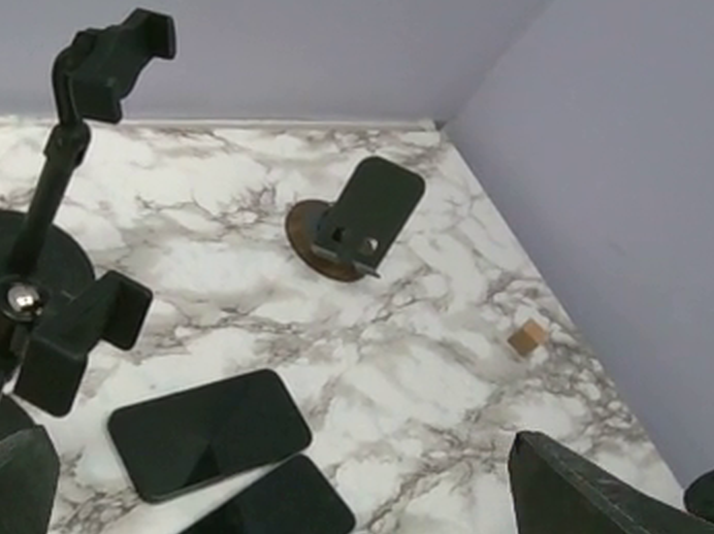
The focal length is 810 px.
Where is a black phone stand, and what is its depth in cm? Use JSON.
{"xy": [343, 238], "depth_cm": 71.4}
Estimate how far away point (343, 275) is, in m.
0.744
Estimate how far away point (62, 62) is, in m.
0.434
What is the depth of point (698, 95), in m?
0.802
